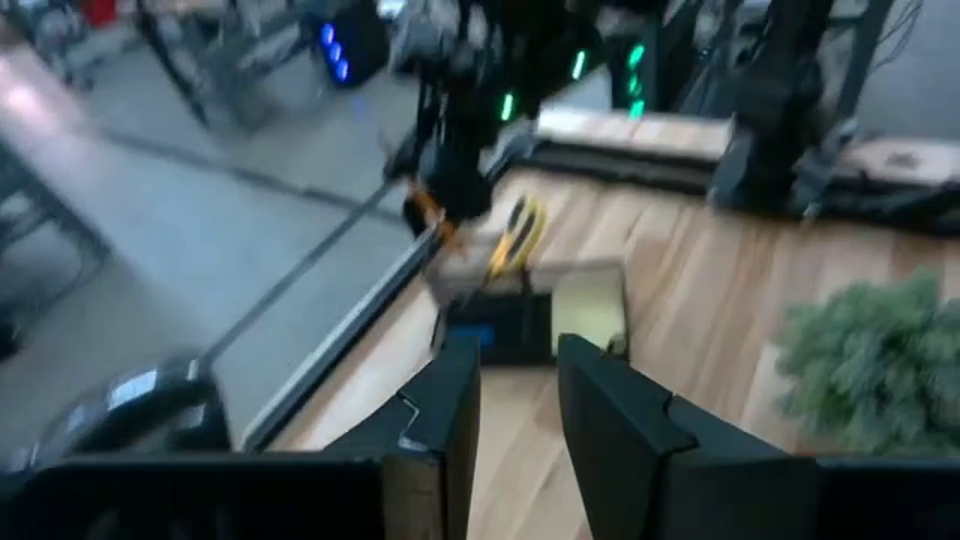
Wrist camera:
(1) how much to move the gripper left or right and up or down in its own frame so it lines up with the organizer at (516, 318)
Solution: 2.5 centimeters right, 17.0 centimeters down
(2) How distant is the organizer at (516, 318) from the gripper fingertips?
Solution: 41.9 centimeters
